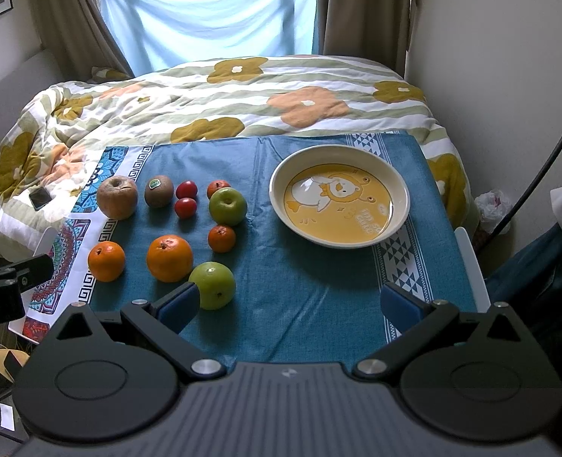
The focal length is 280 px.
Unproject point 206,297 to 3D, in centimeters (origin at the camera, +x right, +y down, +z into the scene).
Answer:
(-8.0, 7.4, 28.9)

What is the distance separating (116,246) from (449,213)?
0.74 metres

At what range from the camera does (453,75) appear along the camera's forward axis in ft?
2.92

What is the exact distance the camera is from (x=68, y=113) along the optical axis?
96.4 centimetres

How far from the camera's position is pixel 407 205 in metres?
0.36

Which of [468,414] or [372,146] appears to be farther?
[372,146]

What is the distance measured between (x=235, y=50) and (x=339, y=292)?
1625 millimetres

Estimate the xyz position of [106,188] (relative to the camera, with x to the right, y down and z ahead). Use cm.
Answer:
(-26.6, -5.8, 36.7)

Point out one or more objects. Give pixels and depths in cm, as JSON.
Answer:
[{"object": "blue cloth", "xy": [303, 273], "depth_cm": 34.3}, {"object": "wrinkled brown apple", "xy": [117, 197], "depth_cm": 36.8}, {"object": "shallow yellow-and-white bowl", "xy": [396, 227], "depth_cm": 33.6}, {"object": "kiwi", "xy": [158, 190], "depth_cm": 39.8}, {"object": "wall", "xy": [511, 80], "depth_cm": 57.3}]

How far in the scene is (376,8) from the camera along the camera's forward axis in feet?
3.58

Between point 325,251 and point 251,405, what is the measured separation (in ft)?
1.05

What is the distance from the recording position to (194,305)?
0.391 ft

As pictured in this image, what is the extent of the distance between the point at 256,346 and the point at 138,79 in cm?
144.9

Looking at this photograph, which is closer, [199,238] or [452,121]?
[199,238]

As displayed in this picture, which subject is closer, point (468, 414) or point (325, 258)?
point (468, 414)

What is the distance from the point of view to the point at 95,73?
1.33m

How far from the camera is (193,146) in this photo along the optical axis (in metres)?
0.52

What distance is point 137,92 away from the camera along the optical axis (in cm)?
106.4
